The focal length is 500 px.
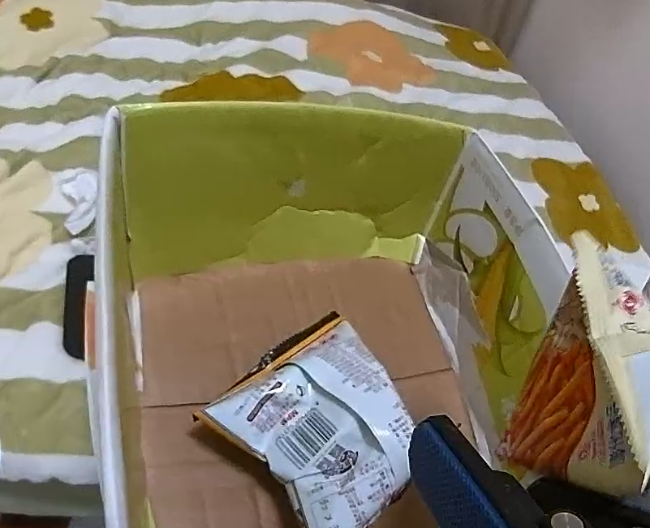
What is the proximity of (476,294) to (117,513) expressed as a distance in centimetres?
27.7

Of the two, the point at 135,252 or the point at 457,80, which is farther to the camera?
the point at 457,80

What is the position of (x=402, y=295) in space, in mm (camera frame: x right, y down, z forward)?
(55, 22, 355)

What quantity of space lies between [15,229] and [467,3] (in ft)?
4.202

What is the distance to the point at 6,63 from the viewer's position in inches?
26.59

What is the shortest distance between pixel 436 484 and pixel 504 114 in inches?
42.57

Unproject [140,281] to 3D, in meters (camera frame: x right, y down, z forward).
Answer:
(-0.117, 0.011, 0.306)

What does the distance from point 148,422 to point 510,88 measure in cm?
119.4

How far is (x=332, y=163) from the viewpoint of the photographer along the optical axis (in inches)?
12.55

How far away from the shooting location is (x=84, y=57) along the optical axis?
0.755m

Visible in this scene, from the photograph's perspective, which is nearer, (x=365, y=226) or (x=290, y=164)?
(x=290, y=164)

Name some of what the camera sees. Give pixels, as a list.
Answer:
- white snack bag (320, 431)
- green cardboard box (118, 285)
- black phone (79, 305)

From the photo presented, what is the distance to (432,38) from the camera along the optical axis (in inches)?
46.91

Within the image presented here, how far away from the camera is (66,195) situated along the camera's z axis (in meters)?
0.546

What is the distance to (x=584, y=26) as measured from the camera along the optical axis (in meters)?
1.078

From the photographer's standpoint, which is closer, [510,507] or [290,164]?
[510,507]

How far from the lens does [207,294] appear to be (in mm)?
312

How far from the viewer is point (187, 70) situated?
2.692 ft
